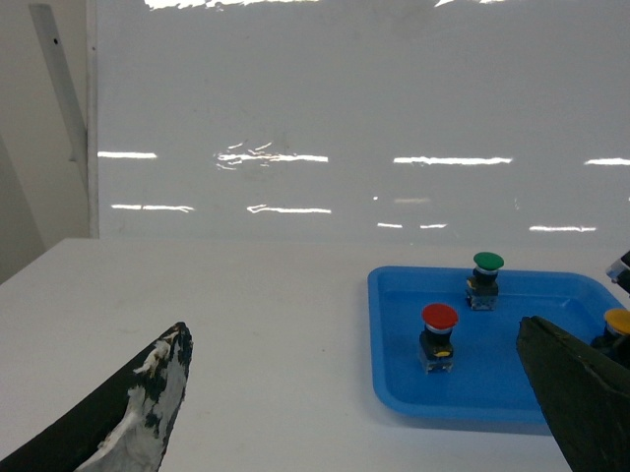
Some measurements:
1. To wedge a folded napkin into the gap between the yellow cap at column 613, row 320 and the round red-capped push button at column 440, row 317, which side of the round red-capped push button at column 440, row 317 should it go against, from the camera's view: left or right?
Right.
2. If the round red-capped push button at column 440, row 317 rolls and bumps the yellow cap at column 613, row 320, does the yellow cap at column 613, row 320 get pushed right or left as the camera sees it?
Right.
